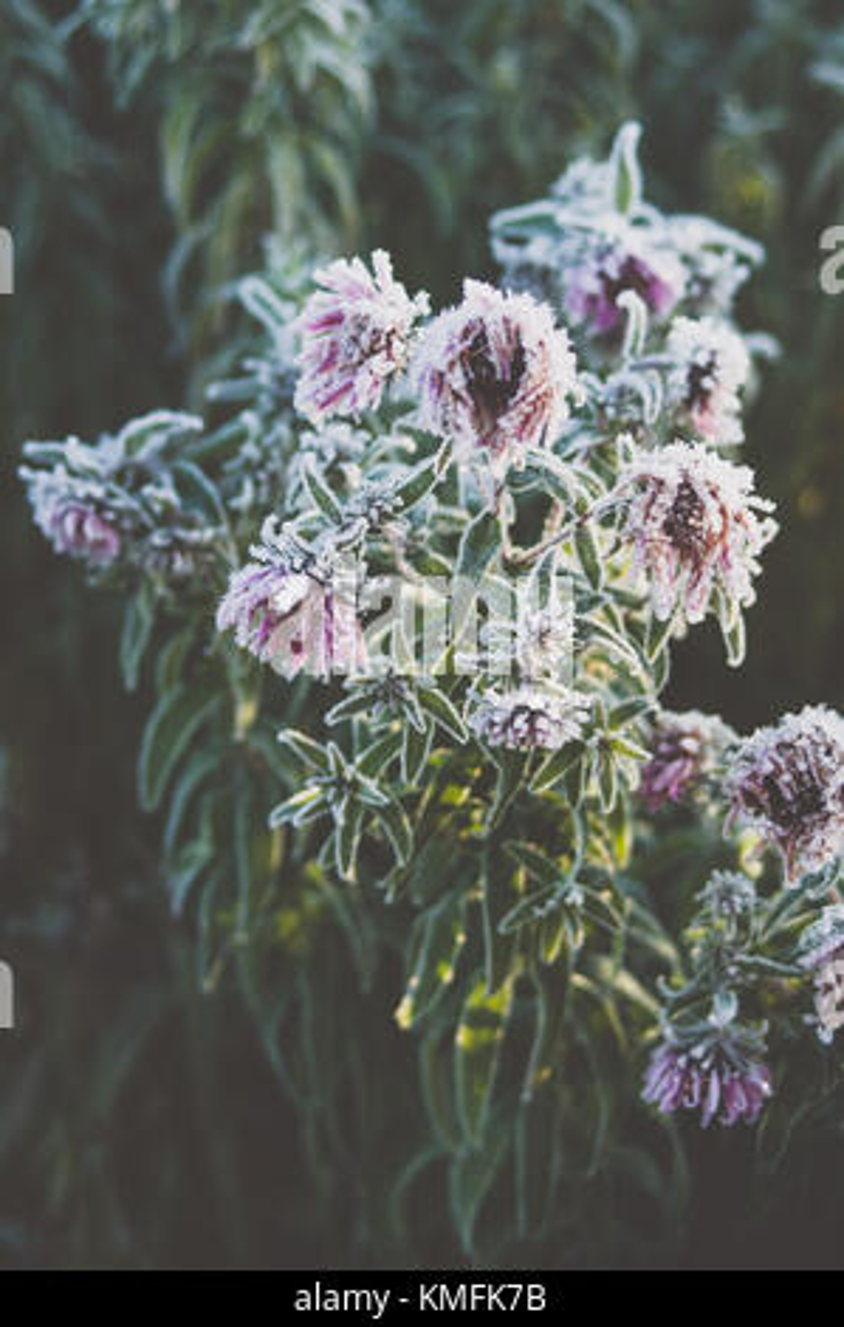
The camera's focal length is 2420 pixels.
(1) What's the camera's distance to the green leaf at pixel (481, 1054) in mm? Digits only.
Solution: 437
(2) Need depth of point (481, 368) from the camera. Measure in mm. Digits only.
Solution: 360
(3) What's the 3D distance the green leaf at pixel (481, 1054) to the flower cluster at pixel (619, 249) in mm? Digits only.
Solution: 148
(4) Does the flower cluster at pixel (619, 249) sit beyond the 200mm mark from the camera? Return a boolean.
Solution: True
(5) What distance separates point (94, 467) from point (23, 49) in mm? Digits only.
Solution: 184
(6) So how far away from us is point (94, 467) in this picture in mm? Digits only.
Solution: 432
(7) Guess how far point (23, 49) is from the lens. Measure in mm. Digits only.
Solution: 574
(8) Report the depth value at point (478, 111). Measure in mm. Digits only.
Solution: 594
